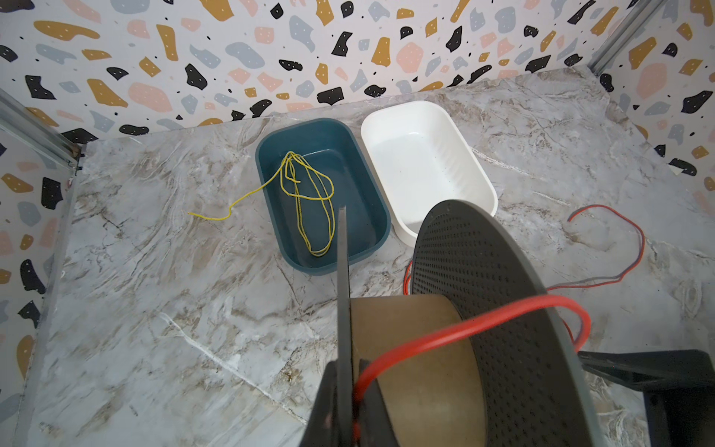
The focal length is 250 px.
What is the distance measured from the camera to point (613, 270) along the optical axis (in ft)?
1.35

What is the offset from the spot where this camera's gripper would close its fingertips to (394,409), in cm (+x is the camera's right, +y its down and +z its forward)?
(1.9, 2.1, 1.8)

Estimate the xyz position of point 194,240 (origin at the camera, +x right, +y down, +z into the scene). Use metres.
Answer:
(-0.260, 0.007, 0.414)

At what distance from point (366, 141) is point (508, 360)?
0.37 meters

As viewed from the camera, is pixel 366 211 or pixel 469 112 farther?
pixel 469 112

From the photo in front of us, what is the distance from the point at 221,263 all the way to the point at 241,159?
191 mm

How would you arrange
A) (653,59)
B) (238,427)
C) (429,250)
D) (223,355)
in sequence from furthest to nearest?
1. (653,59)
2. (223,355)
3. (238,427)
4. (429,250)

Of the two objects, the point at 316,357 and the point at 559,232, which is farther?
the point at 559,232

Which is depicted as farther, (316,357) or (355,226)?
(355,226)

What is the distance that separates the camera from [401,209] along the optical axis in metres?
0.44

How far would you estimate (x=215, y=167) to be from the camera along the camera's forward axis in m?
0.47

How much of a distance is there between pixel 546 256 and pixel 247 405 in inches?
19.77

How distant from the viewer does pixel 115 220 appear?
0.42 m

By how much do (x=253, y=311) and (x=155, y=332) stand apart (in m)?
0.14

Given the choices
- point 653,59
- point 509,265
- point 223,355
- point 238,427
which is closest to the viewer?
point 509,265

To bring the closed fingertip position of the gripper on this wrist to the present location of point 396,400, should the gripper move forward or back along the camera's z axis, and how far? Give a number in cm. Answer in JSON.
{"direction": "forward", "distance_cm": 1.8}

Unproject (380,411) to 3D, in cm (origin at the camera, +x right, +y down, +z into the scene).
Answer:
(0.8, 4.6, 7.0)

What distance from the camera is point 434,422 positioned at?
11.3cm

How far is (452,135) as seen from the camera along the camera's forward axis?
438 mm

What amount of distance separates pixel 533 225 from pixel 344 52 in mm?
452

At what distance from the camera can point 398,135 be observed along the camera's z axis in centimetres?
49.4

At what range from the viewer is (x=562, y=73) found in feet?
1.94

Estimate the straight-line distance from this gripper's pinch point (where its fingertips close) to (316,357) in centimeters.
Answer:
28.7

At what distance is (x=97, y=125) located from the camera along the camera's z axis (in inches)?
18.60

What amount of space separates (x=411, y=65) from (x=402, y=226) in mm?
365

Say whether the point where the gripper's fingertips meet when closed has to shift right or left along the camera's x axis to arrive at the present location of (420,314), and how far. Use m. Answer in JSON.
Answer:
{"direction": "right", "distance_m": 0.039}

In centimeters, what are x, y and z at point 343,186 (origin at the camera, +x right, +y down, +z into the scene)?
(-1.7, -8.3, 45.3)
